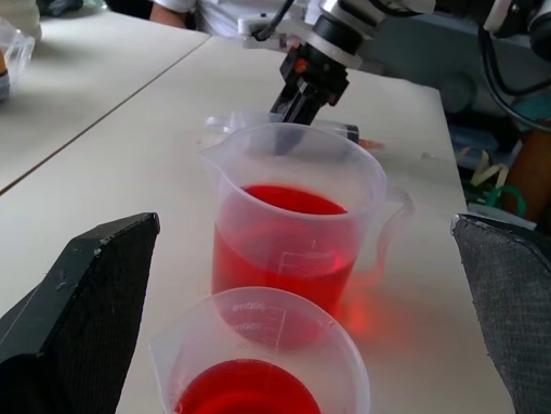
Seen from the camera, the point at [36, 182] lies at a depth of 33.1 cm.
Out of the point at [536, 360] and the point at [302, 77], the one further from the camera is the point at [302, 77].
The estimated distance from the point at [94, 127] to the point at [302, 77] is 20.9 cm.
